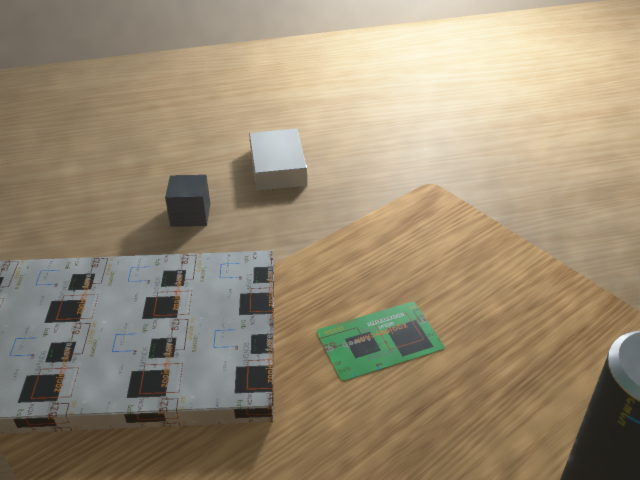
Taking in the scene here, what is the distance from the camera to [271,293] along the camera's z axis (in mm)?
571

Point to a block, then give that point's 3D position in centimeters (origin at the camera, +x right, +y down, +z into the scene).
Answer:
[188, 200], at (-11.8, -3.5, 64.4)

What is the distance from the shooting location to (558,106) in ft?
2.694

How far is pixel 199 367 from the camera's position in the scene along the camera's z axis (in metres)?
0.514

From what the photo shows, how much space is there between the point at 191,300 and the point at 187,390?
88 mm

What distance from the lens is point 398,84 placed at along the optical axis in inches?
34.02

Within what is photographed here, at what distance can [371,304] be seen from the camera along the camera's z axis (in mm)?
584

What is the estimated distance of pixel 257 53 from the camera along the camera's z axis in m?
0.930

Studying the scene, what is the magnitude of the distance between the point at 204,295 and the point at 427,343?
17.9cm

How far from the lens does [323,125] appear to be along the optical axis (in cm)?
79.5

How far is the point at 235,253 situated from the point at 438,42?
0.493 m

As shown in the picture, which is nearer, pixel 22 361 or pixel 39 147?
pixel 22 361

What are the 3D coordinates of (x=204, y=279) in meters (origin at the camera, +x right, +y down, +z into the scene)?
(-0.094, 0.032, 0.584)

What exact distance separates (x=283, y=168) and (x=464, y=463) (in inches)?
13.22

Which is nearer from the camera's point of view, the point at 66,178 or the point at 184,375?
the point at 184,375

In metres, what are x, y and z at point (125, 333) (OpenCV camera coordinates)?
(-0.146, 0.070, 0.540)

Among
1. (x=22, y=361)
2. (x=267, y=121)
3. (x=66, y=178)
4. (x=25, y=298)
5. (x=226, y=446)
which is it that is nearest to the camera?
(x=226, y=446)

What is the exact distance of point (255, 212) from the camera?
2.225 ft

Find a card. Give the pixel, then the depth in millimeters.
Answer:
(379, 340), 554 millimeters
